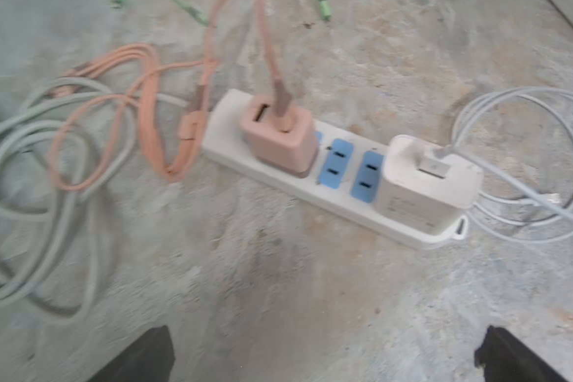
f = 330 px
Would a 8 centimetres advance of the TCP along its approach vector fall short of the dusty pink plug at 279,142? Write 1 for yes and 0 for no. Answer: 1
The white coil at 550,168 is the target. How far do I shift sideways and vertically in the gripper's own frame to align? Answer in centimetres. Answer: right 16.1 centimetres and down 3.3 centimetres
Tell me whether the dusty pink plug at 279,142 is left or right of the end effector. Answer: left
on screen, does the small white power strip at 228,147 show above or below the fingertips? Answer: above
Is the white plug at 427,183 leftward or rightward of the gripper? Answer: right
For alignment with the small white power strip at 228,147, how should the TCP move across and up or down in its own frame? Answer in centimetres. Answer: left 7.4 centimetres and down 2.0 centimetres
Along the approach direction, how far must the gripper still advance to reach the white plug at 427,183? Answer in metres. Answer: roughly 0.075 metres
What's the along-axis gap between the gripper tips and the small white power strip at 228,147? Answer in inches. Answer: roughly 6.1 inches
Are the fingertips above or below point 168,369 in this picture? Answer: above
